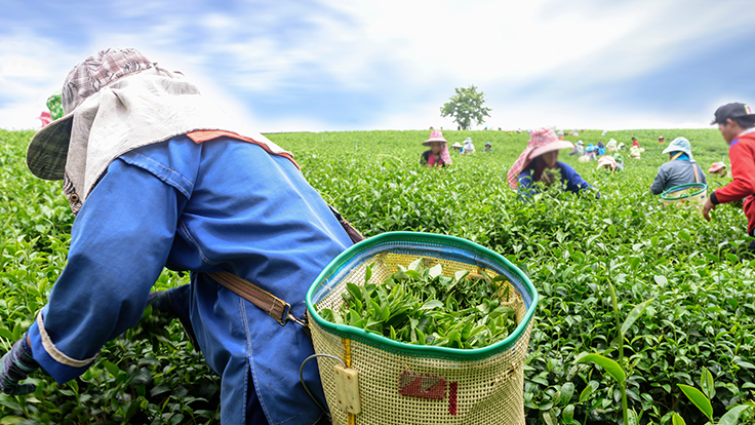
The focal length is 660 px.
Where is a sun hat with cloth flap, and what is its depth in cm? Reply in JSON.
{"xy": [123, 120], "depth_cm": 122.9}
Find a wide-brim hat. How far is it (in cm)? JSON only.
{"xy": [72, 99], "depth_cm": 143.4}
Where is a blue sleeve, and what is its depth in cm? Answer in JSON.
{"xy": [108, 268], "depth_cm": 113.0}
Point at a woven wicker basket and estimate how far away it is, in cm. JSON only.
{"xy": [418, 386], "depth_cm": 102.4}
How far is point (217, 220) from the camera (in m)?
1.260
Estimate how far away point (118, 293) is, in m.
1.146
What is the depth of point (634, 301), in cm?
187.5
